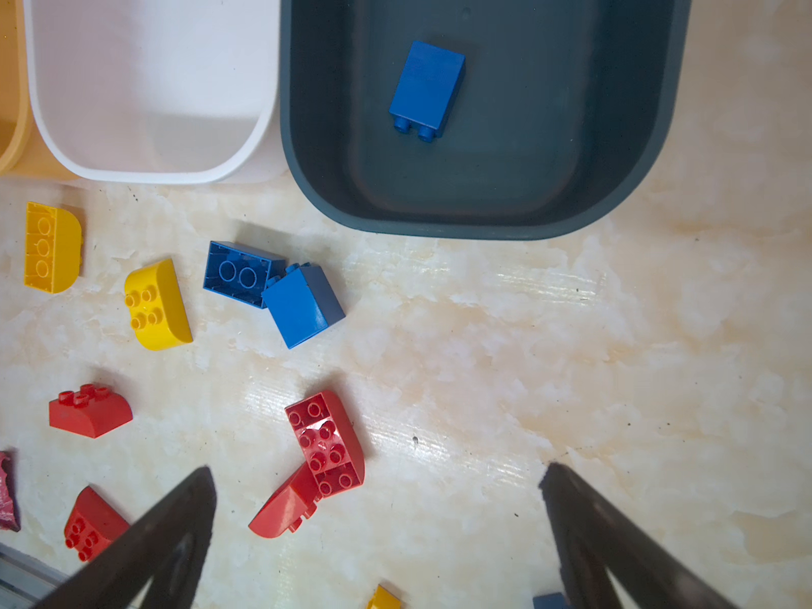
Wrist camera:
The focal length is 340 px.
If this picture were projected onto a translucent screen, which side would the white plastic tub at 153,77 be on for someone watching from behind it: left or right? right
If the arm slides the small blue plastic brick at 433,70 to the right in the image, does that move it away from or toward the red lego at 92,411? away from
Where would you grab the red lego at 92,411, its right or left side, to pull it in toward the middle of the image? right
